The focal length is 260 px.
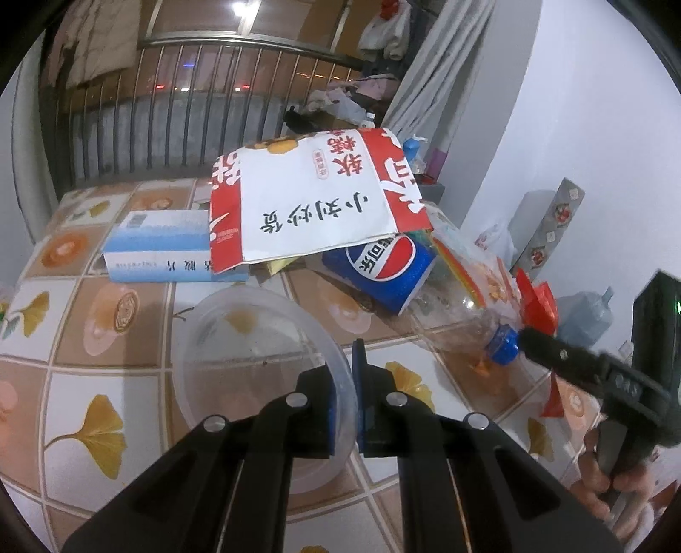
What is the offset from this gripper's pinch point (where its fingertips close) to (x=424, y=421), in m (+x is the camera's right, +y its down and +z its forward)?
(0.025, 0.004, -0.062)

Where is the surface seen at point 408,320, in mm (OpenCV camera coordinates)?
(61, 28, 231)

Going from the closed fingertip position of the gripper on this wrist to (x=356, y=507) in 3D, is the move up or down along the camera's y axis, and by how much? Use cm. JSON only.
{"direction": "down", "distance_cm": 8.2}

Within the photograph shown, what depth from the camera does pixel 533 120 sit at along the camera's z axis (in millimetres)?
846

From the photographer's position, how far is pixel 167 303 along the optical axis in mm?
165

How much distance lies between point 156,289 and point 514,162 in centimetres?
147.5

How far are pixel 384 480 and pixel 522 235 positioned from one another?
167.0cm

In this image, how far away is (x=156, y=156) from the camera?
139.0 cm

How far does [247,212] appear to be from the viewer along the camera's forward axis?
184 millimetres

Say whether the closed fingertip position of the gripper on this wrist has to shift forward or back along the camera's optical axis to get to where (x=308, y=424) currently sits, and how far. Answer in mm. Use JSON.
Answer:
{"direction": "back", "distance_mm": 58}

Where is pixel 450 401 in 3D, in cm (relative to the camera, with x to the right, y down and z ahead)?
(8.5, 8.7, 17.9)

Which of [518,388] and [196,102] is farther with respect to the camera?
[196,102]

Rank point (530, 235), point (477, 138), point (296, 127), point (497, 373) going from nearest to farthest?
point (497, 373) → point (477, 138) → point (530, 235) → point (296, 127)

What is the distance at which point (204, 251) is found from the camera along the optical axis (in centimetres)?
17.6

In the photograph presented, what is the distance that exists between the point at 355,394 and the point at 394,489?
88 mm

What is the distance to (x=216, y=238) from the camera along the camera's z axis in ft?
0.577

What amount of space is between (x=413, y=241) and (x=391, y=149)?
84 millimetres

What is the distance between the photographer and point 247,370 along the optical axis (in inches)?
5.79

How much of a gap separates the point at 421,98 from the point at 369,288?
1266 millimetres

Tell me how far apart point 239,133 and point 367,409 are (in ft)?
6.790

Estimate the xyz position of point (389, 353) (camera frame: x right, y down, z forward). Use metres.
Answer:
(0.039, 0.051, 0.201)

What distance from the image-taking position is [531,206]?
124.7 centimetres

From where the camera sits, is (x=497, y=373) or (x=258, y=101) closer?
(x=497, y=373)

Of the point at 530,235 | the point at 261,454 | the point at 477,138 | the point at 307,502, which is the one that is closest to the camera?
the point at 261,454

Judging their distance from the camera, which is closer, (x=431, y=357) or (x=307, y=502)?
(x=307, y=502)

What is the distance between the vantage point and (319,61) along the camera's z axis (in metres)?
1.555

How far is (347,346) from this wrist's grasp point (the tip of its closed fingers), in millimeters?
64
